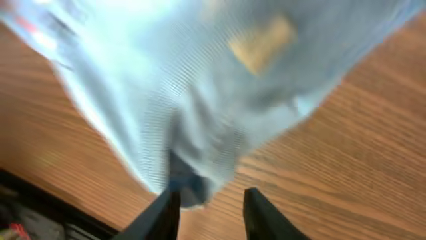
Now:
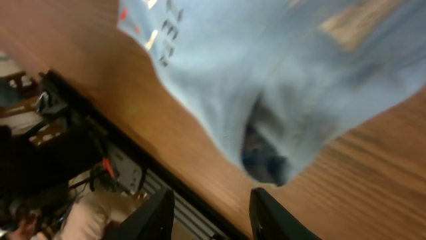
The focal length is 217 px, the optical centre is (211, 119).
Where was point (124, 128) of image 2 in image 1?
[36, 182]
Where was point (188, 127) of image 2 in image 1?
[104, 171]
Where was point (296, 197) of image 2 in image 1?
[220, 221]
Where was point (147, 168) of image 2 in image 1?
[69, 223]
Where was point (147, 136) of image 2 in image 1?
[64, 186]
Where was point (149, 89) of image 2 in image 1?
[53, 138]
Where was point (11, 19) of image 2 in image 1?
out of view
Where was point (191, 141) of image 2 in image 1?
[110, 185]
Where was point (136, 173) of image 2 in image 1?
[57, 231]
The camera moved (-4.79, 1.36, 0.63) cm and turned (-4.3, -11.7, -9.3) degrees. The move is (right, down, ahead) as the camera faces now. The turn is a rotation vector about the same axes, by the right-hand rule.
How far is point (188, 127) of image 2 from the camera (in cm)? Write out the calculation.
Match in image 1: (104, 171)
Lens distortion: small
Corrected for the turn = (104, 171) rotated by (4.3, 11.7, 9.3) degrees = (150, 138)
Parallax in x = 150 − 188 = -38 px
Pixels from centre = 150 − 211 = -61 px
Depth = (focal length × move right − pixels from centre × move ahead) / parallax = (217 × (-4.79) − (-61) × 0.63) / (-38) = (-1039.43 − (-38.43)) / (-38) = -1001 / (-38) = 26.3 cm
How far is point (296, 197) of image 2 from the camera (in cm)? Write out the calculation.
Match in image 1: (220, 221)
Lens distortion: small
Corrected for the turn = (220, 221) rotated by (4.3, 11.7, 9.3) degrees = (249, 207)
Parallax in x = 249 − 296 = -47 px
Pixels from centre = 249 − 211 = 38 px
Depth = (focal length × move right − pixels from centre × move ahead) / parallax = (217 × (-4.79) − 38 × 0.63) / (-47) = (-1039.43 − 23.94) / (-47) = -1063.37 / (-47) = 22.6 cm
